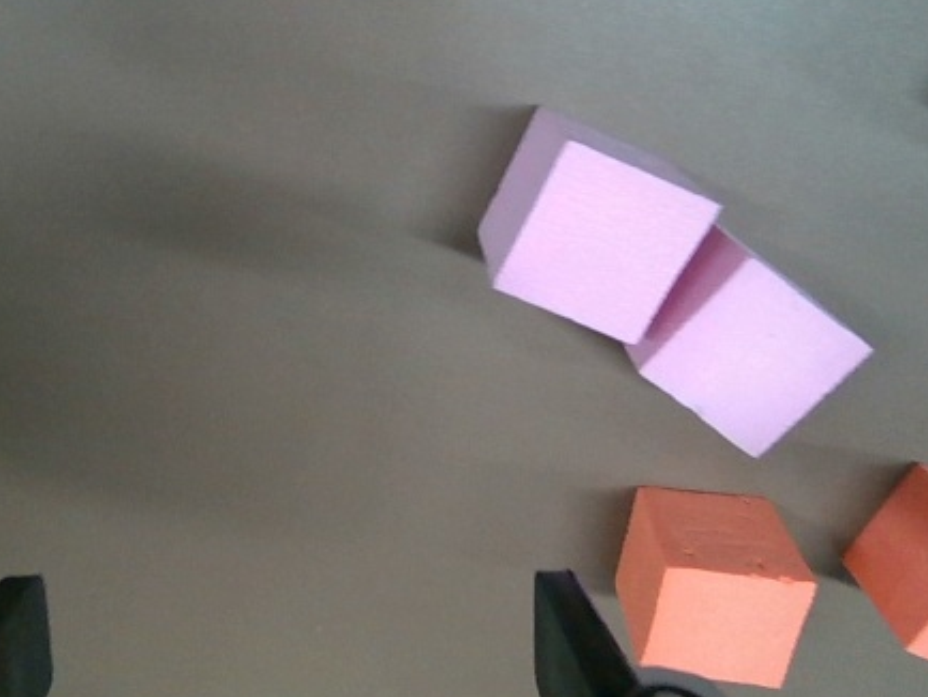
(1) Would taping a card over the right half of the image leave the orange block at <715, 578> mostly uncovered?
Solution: no
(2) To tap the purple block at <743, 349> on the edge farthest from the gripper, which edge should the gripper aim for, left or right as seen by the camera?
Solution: right
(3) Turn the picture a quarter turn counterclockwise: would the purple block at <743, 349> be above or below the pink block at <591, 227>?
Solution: above
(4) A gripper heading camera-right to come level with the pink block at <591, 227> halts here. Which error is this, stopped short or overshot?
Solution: stopped short
